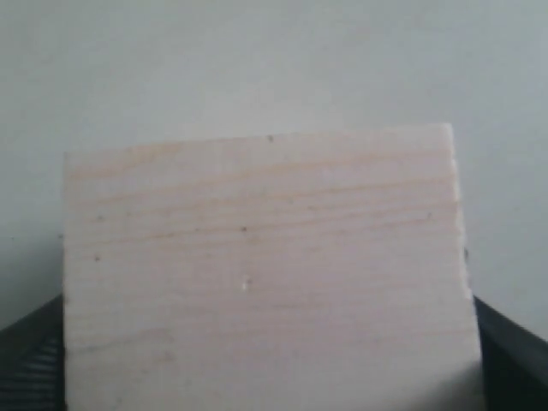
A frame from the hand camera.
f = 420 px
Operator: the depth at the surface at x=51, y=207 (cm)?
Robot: approx. 17.5 centimetres
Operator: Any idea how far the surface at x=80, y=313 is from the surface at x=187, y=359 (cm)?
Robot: approx. 1.9 centimetres
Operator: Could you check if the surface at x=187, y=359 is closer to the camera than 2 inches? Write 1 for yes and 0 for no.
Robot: 0
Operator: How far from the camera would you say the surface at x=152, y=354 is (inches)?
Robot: approx. 2.6 inches
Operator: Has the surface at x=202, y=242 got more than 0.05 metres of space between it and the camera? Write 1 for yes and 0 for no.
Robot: 1
